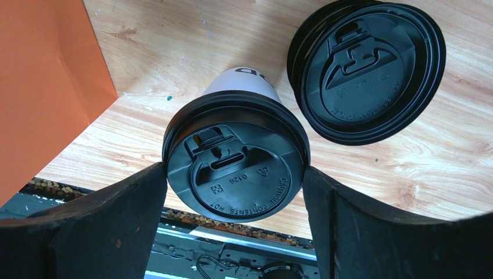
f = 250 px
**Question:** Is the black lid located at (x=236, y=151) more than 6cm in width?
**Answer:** Yep.

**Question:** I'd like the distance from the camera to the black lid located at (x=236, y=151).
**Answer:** Around 13.3cm.

